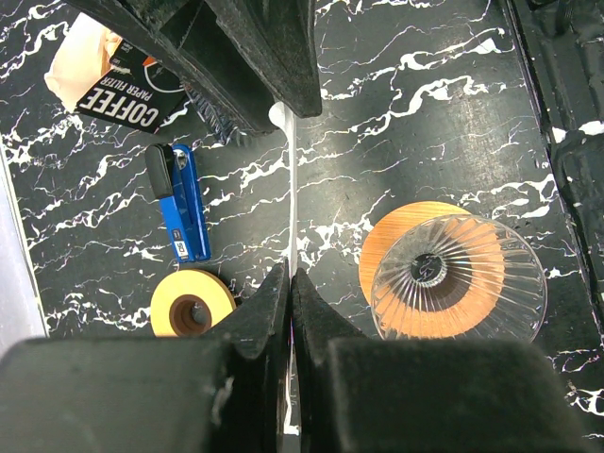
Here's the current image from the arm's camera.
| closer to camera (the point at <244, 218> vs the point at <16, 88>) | the point at <244, 218> |
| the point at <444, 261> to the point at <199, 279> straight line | 295 mm |
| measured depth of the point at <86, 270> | 537 mm |
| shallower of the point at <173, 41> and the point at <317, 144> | the point at <173, 41> |
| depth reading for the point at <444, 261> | 265 mm |
